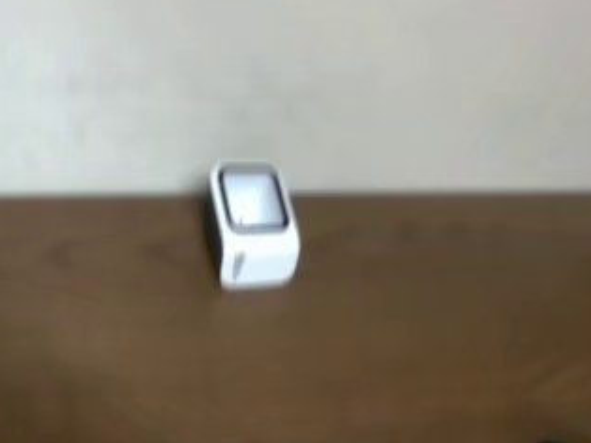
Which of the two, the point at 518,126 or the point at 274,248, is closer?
the point at 274,248

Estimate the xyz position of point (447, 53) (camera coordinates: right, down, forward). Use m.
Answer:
(0.175, -0.196, 0.752)

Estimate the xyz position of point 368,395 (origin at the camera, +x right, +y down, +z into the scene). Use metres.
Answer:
(0.070, 0.171, 0.604)

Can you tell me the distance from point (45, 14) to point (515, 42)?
1.771ft

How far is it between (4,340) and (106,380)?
4.05 inches

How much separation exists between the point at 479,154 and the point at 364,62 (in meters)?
0.258

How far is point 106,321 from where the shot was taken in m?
0.582

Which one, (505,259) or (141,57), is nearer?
(141,57)

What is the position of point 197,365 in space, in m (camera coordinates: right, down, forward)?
(-0.095, 0.138, 0.574)

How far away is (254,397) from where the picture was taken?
0.566 m

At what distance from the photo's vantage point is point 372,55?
71.8cm

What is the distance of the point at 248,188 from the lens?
671 millimetres

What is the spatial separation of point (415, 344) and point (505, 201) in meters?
0.355

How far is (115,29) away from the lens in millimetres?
594

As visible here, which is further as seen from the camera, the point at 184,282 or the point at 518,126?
the point at 518,126

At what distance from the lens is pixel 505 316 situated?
74.6 centimetres

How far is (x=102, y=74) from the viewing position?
62.0cm

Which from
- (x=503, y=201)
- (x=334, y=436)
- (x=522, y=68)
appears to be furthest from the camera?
(x=503, y=201)

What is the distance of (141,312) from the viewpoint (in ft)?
1.978

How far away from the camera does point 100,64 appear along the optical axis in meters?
0.614

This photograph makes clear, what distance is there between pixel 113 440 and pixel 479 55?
1.970 ft

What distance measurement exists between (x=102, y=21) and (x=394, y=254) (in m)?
0.436

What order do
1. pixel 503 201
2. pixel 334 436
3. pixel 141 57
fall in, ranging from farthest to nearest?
pixel 503 201
pixel 141 57
pixel 334 436
